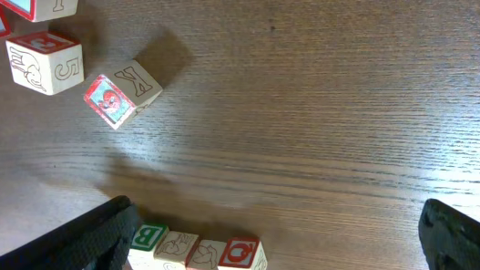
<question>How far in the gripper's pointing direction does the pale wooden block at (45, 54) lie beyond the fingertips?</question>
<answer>10.8 cm</answer>
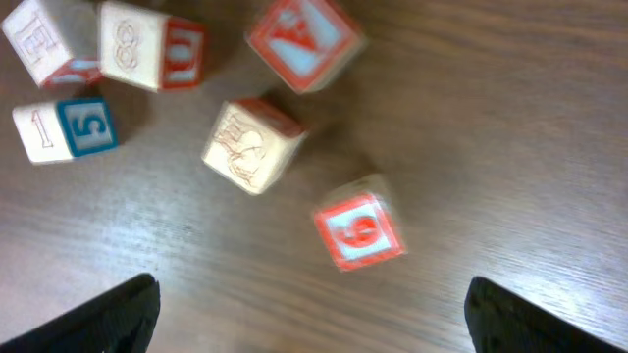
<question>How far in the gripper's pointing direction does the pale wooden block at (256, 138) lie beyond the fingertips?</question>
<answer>5.6 cm</answer>
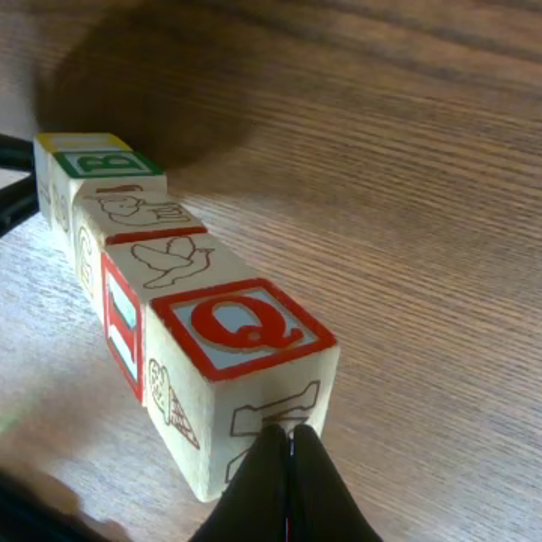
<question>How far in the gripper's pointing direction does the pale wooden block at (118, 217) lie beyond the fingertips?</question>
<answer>5.7 cm</answer>
